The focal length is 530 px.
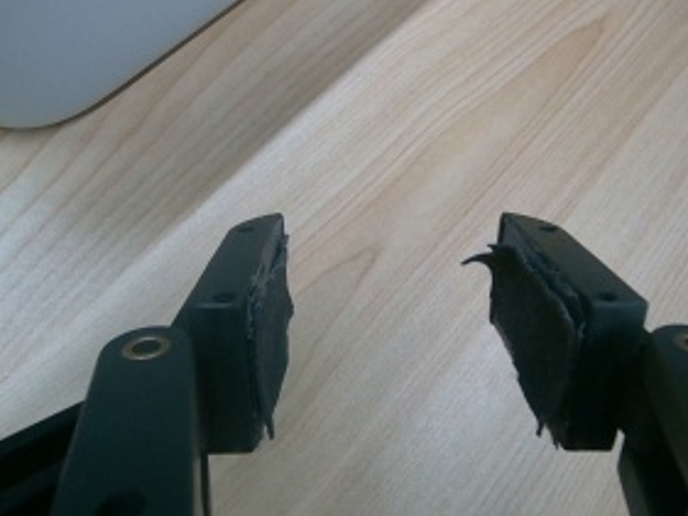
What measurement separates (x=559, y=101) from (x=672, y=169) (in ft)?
0.169

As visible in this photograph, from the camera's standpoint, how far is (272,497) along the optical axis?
5.77 inches

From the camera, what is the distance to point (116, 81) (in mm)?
165

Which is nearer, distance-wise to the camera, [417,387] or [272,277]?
[272,277]

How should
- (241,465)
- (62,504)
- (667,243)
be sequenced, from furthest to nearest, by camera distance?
(667,243), (241,465), (62,504)

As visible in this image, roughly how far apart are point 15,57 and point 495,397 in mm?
164

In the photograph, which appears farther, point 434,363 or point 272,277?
point 434,363

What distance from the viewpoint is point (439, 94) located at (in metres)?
0.194

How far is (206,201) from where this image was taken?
168mm

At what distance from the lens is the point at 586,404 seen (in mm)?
80

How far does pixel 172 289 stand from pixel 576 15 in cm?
19.2

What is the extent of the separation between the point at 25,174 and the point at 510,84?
0.553 ft

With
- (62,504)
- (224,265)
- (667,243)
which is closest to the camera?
(62,504)

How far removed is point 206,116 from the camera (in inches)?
6.92

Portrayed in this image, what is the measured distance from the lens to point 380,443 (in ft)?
0.510

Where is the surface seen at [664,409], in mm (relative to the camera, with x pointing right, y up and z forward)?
(40, -19, 65)

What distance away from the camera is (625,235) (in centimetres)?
19.0

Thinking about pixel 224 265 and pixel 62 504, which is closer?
pixel 62 504

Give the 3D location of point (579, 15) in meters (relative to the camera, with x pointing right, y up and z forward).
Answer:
(0.097, 0.100, 0.217)

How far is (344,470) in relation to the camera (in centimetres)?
15.2

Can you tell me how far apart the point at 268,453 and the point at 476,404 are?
6.5 cm

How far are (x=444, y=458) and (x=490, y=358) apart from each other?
1.36 inches

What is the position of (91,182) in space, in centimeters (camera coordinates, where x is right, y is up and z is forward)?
(-7.7, 2.3, 16.3)
